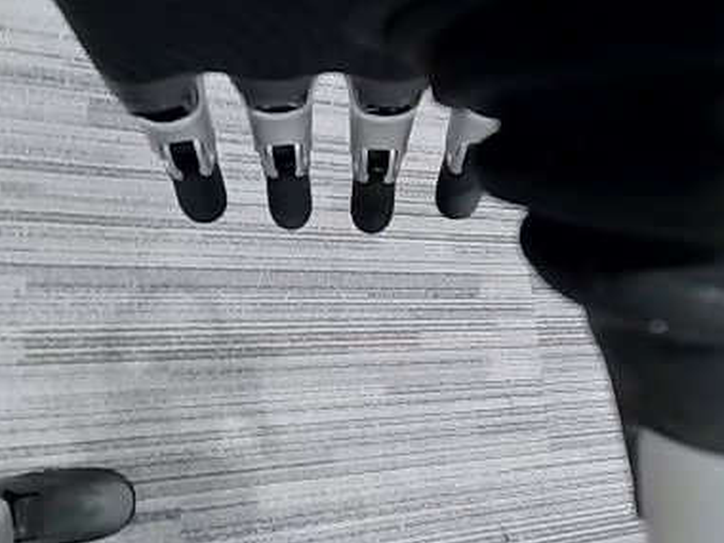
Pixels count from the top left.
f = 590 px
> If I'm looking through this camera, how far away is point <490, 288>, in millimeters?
763 mm
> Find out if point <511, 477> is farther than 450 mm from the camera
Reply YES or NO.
YES
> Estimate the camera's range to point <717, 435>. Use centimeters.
7.3 cm
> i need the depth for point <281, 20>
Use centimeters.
7.7 cm
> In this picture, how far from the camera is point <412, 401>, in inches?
27.2 in
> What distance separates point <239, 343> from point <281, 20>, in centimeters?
57.2 cm
